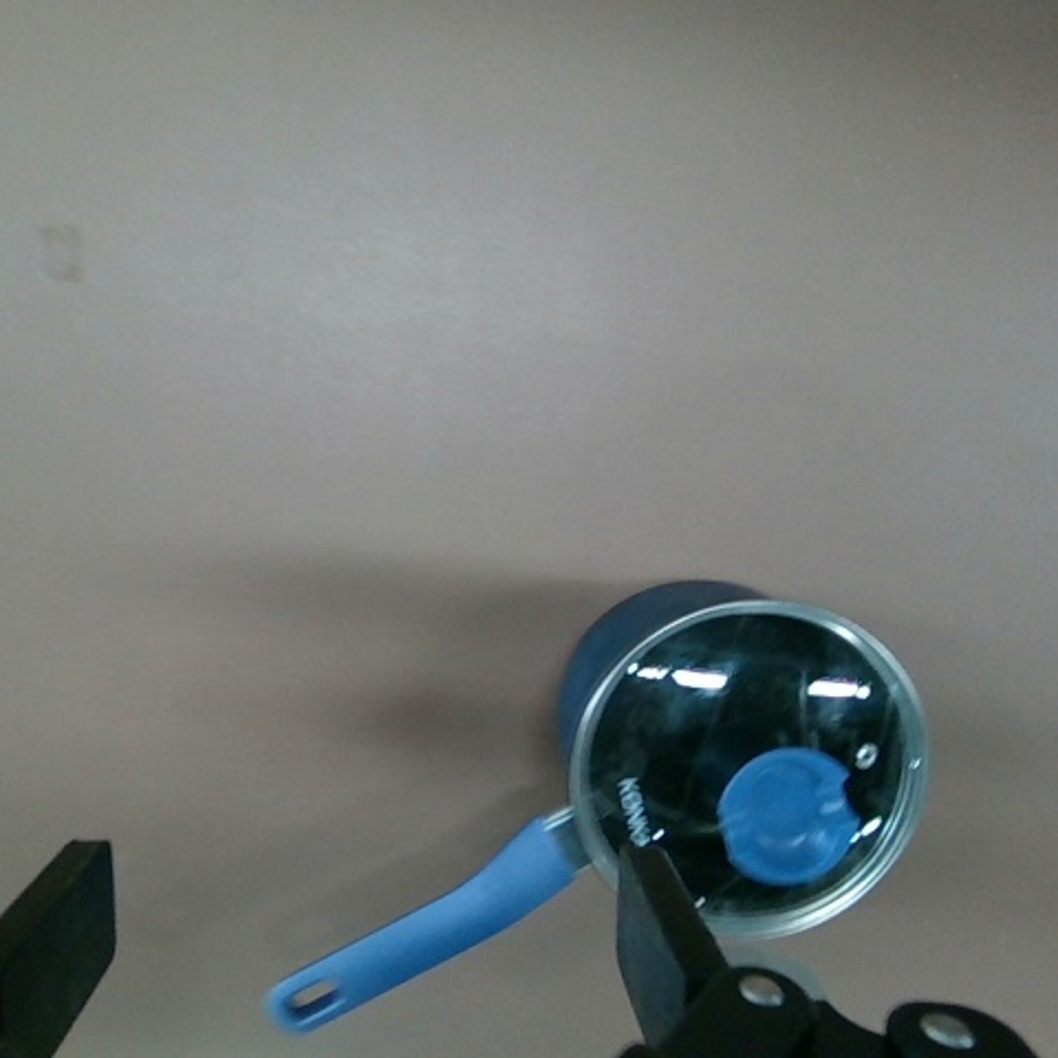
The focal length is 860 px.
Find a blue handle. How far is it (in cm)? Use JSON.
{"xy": [532, 869], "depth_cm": 42.5}
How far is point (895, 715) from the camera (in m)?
0.415
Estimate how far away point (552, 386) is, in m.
0.467
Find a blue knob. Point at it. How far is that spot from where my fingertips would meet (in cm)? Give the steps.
Where the fingertips would meet: pixel (369, 861), depth ≈ 16.4 cm
Blue knob: pixel (792, 825), depth ≈ 36.9 cm
Ahead = object depth - fingertip depth = 36.9 - 16.4 = 20.5 cm
Right of the fingertips ≈ 17.1 cm
Down from the fingertips ≈ 6.2 cm
Straight-line distance = √(ahead² + right² + down²) = √(20.5² + 17.1² + 6.2²) = 27.4 cm
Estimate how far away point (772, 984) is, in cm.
10.3
